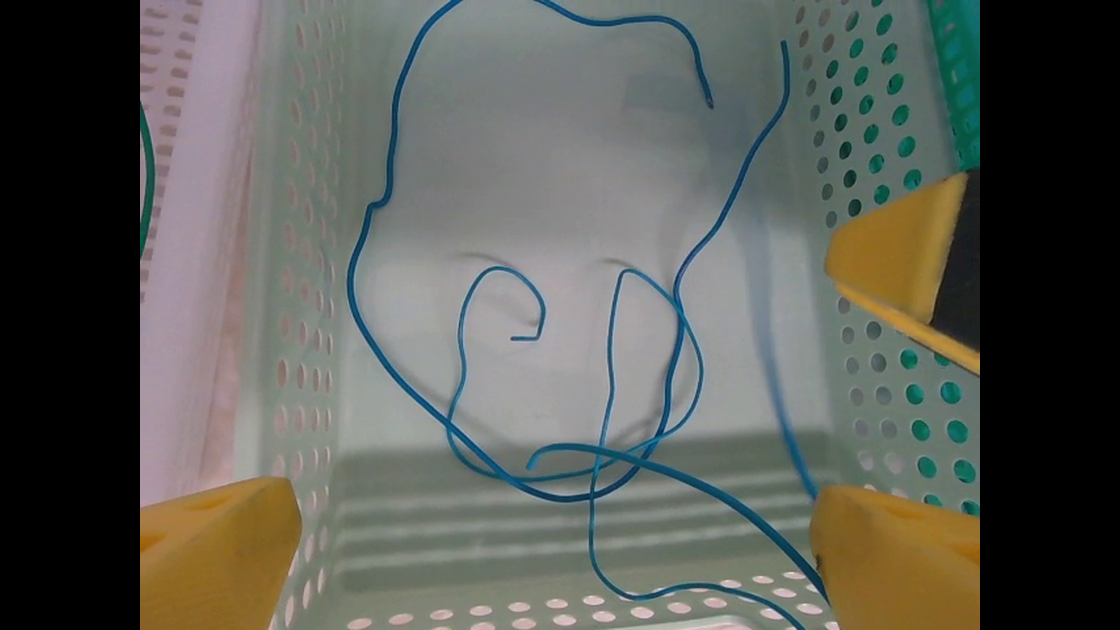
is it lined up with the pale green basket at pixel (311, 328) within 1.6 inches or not no
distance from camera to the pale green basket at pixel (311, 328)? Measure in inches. ~7.4 inches
